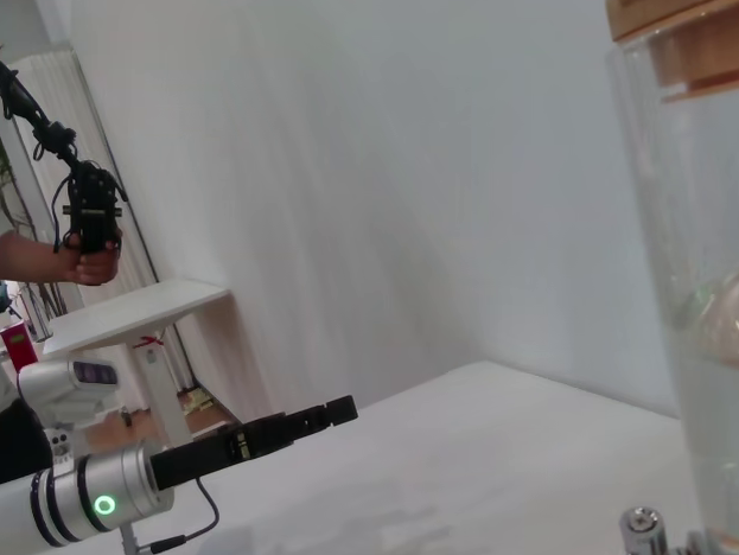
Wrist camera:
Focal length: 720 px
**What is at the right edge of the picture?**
A clear container with a wooden lid.

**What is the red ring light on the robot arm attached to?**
The ring light is green, not red; it's on the arm's silver joint.

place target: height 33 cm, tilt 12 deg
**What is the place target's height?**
33 cm

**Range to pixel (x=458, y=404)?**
roughly 82.8 centimeters

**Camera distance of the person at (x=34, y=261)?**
roughly 112.8 centimeters

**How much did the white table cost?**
The photo can't show what the table cost.

